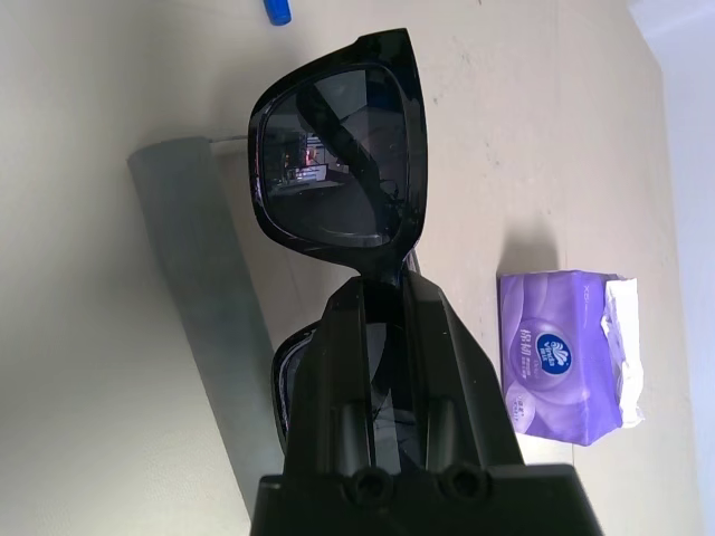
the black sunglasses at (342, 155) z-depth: 12.9cm
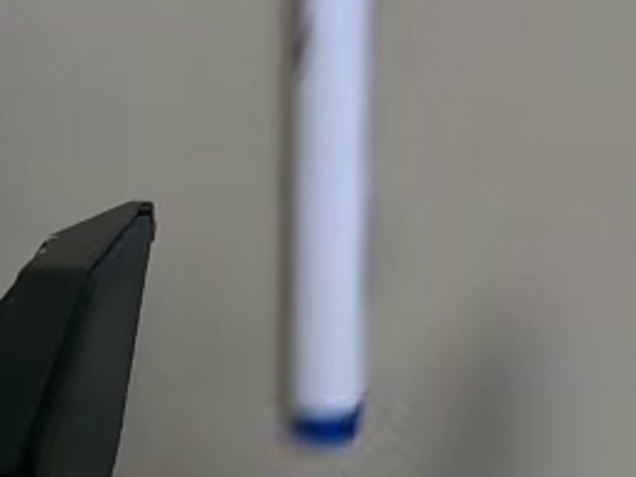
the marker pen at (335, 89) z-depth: 18.3cm
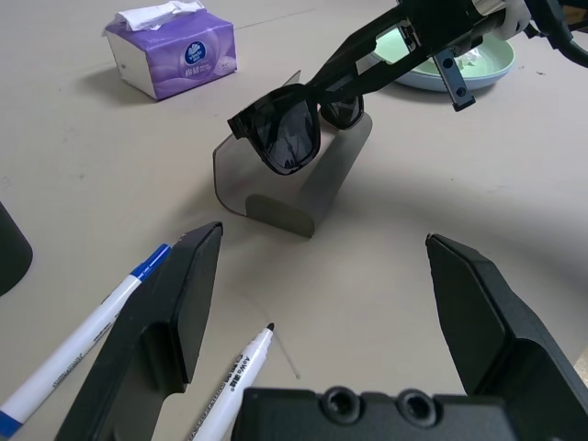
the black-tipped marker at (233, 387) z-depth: 19.6cm
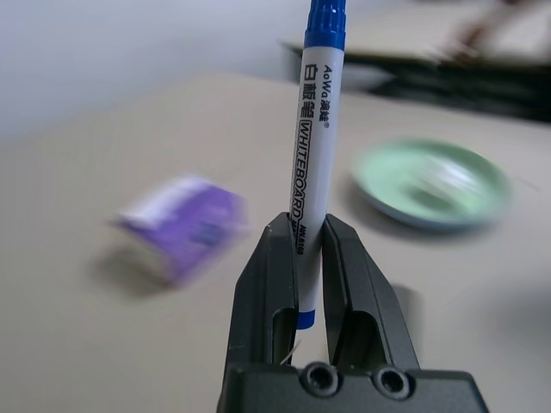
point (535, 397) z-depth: 26.7cm
